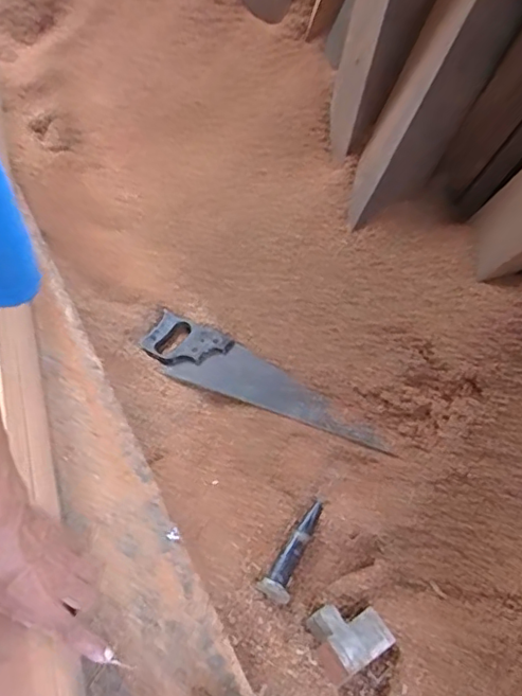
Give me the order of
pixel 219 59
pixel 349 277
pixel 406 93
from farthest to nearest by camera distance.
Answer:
pixel 219 59 > pixel 349 277 > pixel 406 93

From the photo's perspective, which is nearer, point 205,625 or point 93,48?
point 205,625

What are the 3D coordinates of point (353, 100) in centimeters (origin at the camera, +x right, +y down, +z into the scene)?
(14.6, -39.0, 96.7)

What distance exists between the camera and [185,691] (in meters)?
0.549

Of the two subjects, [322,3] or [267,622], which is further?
[322,3]

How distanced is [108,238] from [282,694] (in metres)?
0.800

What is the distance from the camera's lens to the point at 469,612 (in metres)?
0.795

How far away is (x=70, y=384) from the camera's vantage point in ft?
2.356

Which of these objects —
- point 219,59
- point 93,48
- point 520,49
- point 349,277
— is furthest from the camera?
point 93,48

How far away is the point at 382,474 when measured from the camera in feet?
2.884

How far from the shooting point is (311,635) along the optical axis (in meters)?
0.791

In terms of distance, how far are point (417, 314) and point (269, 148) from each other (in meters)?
0.418

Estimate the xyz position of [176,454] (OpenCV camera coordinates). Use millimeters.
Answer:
(-129, 163, 895)

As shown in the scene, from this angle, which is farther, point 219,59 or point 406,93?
point 219,59

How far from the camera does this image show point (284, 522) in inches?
34.19

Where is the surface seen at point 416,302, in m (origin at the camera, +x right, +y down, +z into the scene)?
(0.229, -0.066, 0.881)

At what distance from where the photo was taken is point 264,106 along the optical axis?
3.589 ft

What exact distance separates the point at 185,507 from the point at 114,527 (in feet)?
0.729

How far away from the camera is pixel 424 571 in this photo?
83.0cm

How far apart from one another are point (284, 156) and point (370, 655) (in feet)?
2.629

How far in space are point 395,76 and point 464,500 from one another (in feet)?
2.012

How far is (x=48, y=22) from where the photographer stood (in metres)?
1.509

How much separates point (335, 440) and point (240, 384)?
17.9cm
